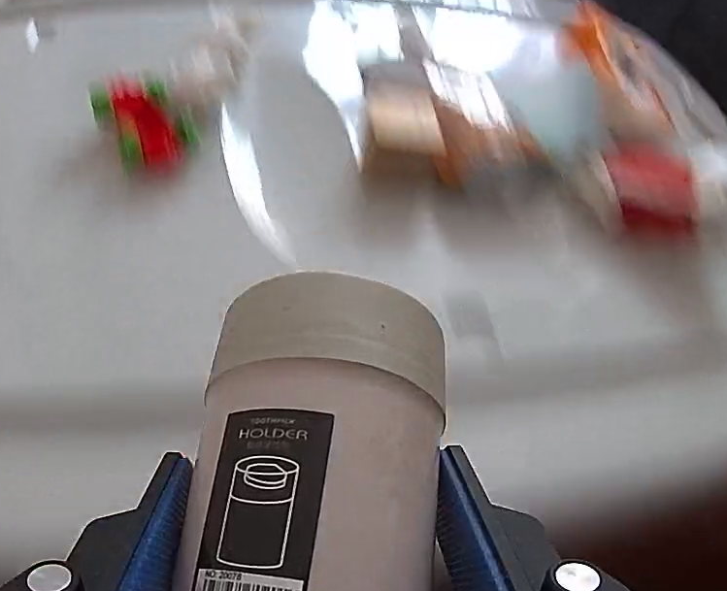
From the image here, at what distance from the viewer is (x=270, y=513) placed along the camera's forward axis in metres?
0.087

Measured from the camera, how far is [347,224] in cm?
27.6

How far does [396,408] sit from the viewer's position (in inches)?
3.94

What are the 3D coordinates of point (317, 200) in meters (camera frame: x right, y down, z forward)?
(-0.022, -0.046, 0.284)

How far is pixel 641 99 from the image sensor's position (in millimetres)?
360

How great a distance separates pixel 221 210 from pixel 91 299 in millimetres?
76

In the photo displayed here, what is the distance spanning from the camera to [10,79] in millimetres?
319

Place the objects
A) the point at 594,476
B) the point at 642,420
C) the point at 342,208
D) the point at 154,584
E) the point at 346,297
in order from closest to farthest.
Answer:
the point at 154,584, the point at 346,297, the point at 594,476, the point at 642,420, the point at 342,208

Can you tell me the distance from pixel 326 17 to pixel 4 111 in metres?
0.242

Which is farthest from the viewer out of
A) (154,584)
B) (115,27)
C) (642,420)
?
(115,27)

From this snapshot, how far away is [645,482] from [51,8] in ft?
1.617

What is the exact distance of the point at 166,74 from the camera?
340 mm

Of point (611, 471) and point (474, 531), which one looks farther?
point (611, 471)

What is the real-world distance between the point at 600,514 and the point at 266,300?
16.0cm

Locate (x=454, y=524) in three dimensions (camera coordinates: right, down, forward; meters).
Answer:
(0.016, 0.039, 0.096)

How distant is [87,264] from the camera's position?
0.236 m

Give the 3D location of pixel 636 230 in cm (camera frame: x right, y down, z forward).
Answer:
(15.1, -3.7, 30.5)

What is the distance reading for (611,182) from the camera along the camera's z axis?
0.988ft

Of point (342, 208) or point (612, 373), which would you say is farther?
point (342, 208)

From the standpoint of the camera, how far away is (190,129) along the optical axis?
0.284 m

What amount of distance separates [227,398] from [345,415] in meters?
0.022

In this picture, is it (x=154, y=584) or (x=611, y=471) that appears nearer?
(x=154, y=584)

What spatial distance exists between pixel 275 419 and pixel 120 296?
0.514 ft
